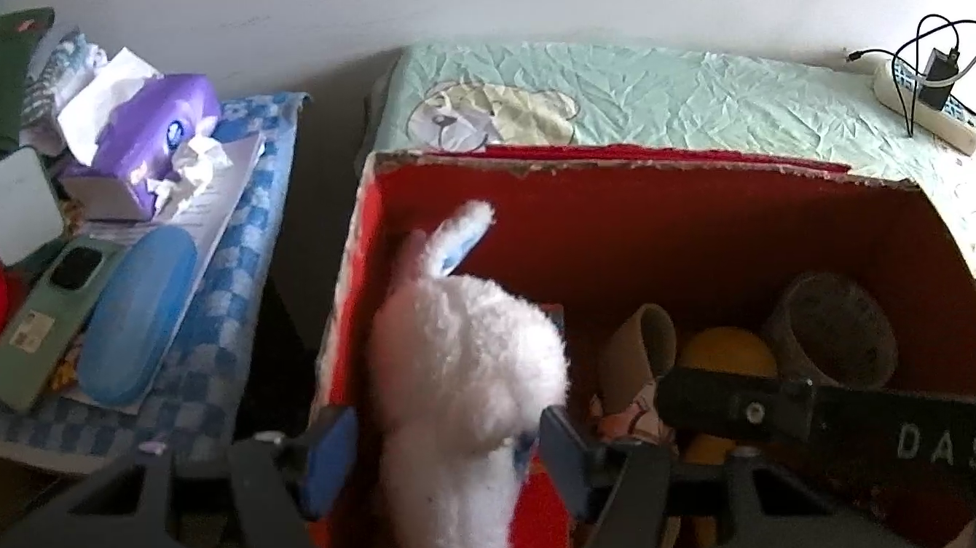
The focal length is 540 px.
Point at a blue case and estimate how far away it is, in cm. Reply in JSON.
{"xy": [139, 310], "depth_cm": 32.2}
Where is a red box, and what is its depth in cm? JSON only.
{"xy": [693, 179], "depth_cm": 22.2}
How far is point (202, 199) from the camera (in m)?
0.420
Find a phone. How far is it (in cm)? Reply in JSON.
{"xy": [52, 324], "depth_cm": 32.8}
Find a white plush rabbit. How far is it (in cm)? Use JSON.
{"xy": [474, 383], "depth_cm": 16.3}
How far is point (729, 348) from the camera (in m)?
0.242
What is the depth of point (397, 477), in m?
0.158
